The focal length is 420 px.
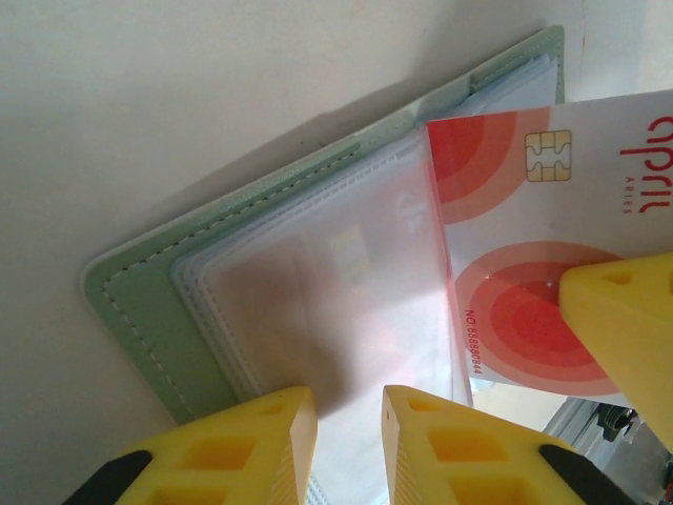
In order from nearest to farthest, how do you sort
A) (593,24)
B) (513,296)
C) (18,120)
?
(18,120) → (513,296) → (593,24)

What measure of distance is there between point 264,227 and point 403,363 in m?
0.062

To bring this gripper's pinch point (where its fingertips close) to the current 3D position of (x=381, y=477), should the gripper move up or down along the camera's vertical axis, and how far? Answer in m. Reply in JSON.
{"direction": "down", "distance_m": 0.036}

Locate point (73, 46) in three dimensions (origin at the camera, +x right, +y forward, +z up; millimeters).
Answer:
(-38, 59, 29)

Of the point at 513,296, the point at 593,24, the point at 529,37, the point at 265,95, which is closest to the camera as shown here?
the point at 265,95

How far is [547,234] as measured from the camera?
0.099 metres

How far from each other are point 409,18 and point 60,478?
11.8 centimetres

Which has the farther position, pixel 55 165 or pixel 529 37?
pixel 529 37

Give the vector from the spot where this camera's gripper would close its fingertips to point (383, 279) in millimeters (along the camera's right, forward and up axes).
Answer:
(10, 12, 28)

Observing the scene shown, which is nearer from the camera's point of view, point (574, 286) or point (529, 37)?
point (574, 286)

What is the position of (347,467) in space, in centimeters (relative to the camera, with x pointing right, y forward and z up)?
(0.3, 11.8, -6.2)

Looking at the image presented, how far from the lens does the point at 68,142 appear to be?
6.1 centimetres

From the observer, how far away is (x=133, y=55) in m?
0.064

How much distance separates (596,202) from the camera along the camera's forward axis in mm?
90

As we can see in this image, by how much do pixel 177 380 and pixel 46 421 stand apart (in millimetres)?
21

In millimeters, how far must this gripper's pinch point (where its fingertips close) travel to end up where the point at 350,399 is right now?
18

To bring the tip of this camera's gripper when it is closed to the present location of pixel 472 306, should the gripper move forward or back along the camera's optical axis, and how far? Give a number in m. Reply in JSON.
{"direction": "forward", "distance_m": 0.028}

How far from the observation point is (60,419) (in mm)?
68

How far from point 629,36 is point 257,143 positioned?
19.6 centimetres

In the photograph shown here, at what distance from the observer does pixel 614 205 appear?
89mm

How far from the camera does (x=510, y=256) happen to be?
0.107m

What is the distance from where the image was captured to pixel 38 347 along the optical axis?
0.210 ft

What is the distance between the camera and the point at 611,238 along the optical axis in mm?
92

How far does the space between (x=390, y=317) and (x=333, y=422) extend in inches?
1.25

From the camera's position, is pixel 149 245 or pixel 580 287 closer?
pixel 149 245

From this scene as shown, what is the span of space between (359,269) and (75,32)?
0.070 metres

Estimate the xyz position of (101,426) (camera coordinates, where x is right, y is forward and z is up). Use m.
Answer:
(-0.042, 0.073, -0.031)
